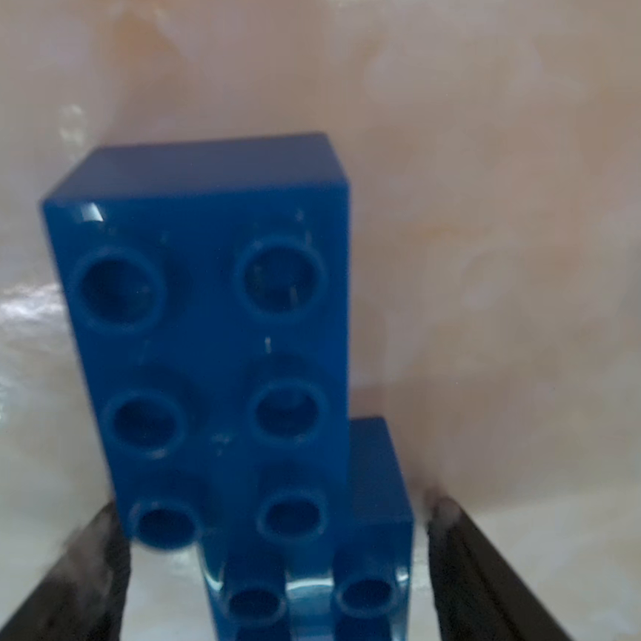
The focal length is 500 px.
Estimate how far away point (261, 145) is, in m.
0.065
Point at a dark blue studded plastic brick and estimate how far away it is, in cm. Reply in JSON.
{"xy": [206, 299], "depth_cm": 5.5}
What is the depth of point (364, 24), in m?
0.064
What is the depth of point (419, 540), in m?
0.103
